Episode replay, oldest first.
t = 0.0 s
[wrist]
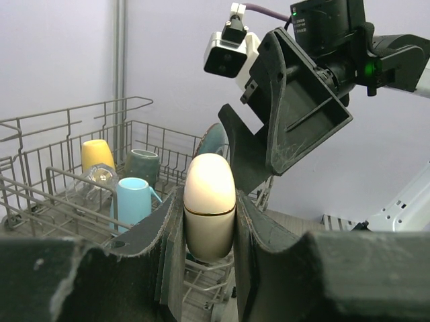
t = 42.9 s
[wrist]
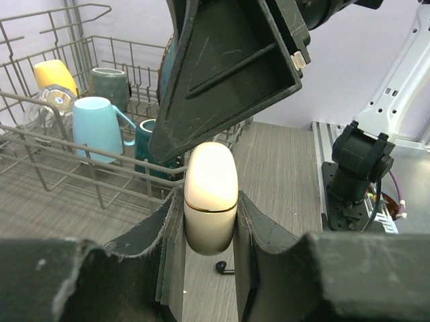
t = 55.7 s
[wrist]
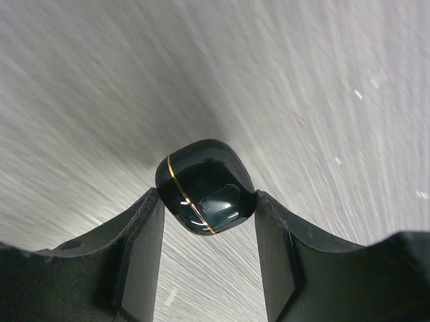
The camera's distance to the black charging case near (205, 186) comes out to 12.4 centimeters.
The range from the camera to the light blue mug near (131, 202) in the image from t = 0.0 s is 49.6 centimeters.
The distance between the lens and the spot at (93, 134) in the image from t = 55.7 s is 13.9 centimeters.
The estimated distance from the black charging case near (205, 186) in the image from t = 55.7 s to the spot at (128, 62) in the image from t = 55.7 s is 7.1 centimeters.
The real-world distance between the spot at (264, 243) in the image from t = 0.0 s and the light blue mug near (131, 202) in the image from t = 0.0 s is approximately 46.0 centimeters.
